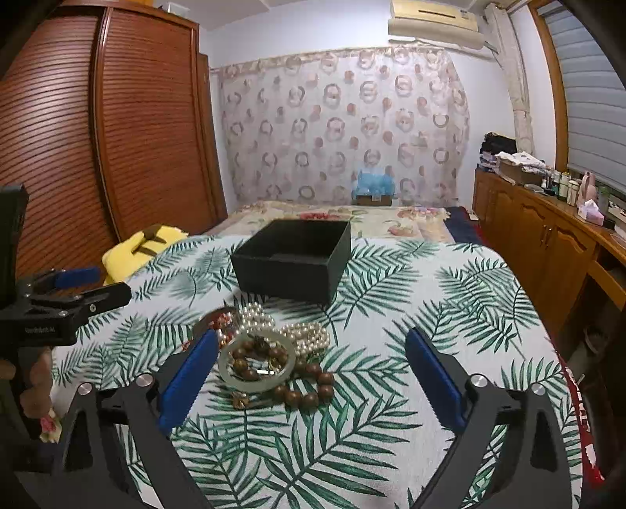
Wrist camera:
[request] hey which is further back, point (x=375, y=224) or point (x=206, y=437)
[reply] Point (x=375, y=224)
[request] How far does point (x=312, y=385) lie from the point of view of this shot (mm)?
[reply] 189mm
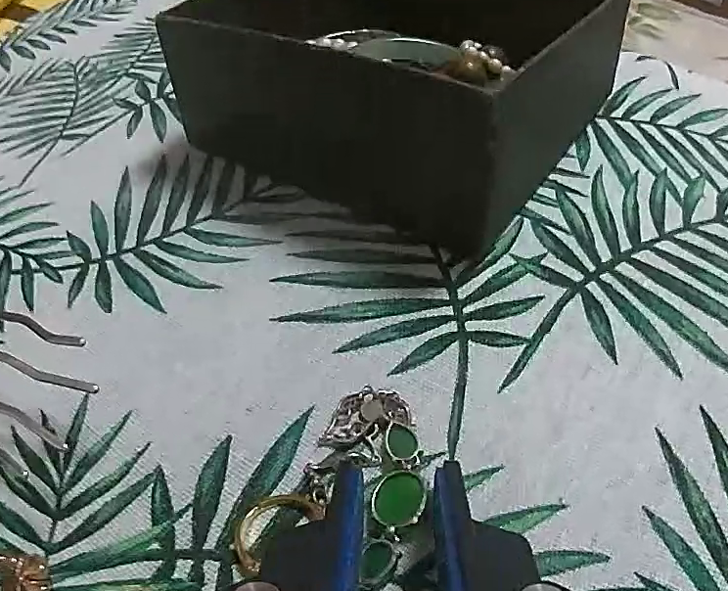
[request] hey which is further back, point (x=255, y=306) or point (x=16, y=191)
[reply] Point (x=16, y=191)
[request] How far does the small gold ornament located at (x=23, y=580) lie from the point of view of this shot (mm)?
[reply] 110mm
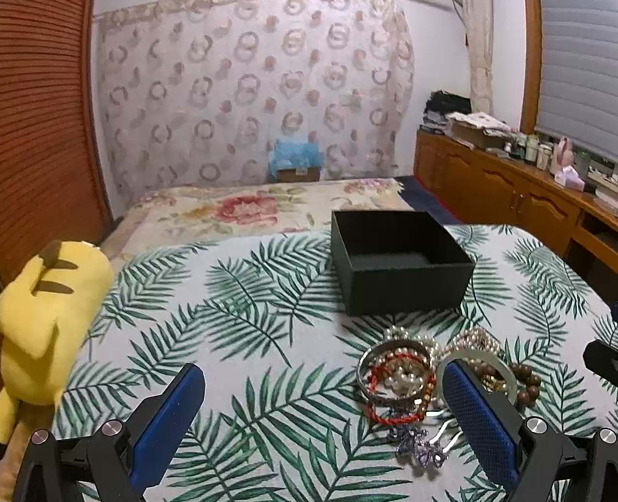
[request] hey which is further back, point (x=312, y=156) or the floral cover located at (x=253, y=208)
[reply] Point (x=312, y=156)
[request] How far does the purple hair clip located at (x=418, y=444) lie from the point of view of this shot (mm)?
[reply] 156mm
